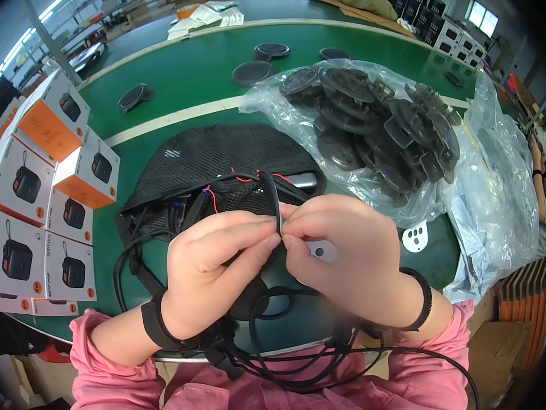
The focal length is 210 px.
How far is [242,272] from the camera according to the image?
0.14m

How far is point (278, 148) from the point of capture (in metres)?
0.27

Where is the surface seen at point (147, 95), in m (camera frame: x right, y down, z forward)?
(-0.290, -0.262, 0.380)

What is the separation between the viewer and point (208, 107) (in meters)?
0.35

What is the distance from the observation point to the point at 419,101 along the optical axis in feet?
0.85

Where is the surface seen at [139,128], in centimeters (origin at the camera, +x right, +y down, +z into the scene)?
(-26.5, -15.6, 34.0)

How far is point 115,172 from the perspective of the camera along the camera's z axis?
297mm

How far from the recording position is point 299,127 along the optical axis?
0.33m

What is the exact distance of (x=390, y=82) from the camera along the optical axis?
312 mm

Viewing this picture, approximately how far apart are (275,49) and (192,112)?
0.28 meters

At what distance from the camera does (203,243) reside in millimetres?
128

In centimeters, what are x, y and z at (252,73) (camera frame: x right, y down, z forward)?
(-4.0, -28.5, 38.9)

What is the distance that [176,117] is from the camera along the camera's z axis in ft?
1.14
